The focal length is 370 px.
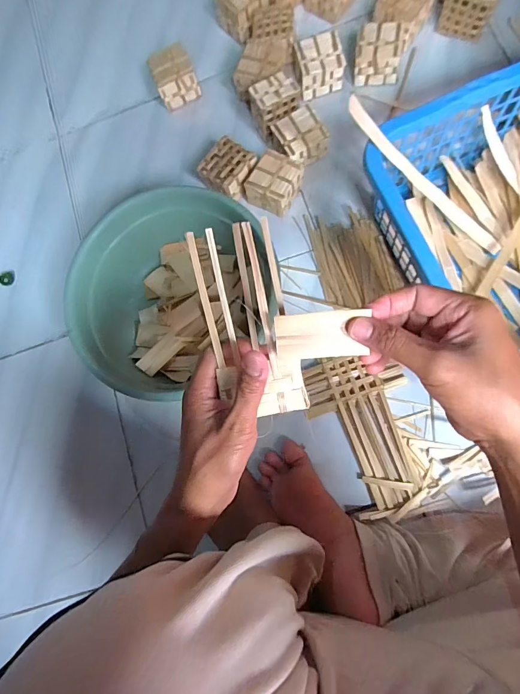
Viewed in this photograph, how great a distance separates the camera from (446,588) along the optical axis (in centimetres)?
44.2

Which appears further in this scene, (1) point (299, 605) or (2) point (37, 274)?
(2) point (37, 274)

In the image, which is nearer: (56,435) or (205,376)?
(205,376)

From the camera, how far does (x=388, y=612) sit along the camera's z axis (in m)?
0.43

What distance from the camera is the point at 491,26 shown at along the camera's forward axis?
2.014 feet

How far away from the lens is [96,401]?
60.5 centimetres

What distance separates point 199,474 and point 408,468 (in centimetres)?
37.0

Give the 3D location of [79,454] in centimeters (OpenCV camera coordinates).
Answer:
(-29.5, 17.6, 60.1)

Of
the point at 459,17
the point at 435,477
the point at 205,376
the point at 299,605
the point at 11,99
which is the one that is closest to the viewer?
the point at 205,376

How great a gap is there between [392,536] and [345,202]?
0.50 meters

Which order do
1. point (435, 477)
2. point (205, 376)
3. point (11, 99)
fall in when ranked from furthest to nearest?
1. point (11, 99)
2. point (435, 477)
3. point (205, 376)

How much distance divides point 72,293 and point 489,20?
2.628 ft

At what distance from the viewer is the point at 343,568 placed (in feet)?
1.48

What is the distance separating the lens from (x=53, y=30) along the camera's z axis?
2.368ft

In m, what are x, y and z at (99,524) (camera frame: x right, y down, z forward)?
(-0.254, 0.280, 0.580)

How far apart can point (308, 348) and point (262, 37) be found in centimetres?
62.8

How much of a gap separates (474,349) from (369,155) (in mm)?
330

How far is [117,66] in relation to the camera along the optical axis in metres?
0.70

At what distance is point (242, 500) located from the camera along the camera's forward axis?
1.749 feet

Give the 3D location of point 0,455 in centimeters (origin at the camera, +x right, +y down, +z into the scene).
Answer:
(-43.0, 17.9, 61.0)

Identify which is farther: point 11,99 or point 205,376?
point 11,99

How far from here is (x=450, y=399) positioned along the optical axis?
236 millimetres

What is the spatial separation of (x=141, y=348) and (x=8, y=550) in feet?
1.25
